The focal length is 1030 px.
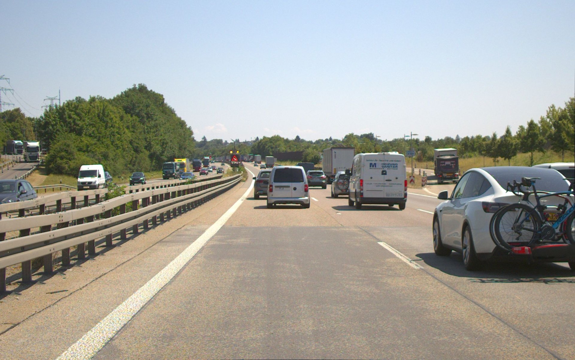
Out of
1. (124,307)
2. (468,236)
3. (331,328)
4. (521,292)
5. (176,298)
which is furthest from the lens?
(468,236)

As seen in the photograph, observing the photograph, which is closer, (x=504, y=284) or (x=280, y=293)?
(x=280, y=293)

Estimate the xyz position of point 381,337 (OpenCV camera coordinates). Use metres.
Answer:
(0.88, 1.46, 9.41)

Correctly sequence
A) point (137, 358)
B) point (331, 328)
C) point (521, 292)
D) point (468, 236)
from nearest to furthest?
point (137, 358) < point (331, 328) < point (521, 292) < point (468, 236)

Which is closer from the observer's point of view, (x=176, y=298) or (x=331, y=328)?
(x=331, y=328)

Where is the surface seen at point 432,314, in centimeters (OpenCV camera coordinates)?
(155, 145, 1083)

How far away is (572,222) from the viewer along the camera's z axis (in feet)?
45.3

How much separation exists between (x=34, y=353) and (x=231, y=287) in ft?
16.0

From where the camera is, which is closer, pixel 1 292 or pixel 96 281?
pixel 1 292

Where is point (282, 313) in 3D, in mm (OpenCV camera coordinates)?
(-35, 1447, 10946)

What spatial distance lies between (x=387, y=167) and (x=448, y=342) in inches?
1224

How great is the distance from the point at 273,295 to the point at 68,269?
189 inches

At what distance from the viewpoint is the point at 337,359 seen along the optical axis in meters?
8.13

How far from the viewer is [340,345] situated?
8.86 metres

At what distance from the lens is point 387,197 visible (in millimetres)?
39872

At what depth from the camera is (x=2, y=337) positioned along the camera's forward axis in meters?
9.38

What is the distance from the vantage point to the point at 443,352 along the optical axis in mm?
8589

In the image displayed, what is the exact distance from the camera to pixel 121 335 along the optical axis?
947 centimetres

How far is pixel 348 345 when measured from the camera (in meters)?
8.89

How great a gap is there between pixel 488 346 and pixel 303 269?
6927 mm

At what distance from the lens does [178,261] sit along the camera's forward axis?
17215 millimetres

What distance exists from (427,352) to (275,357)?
50.8 inches

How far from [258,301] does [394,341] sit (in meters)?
3.08
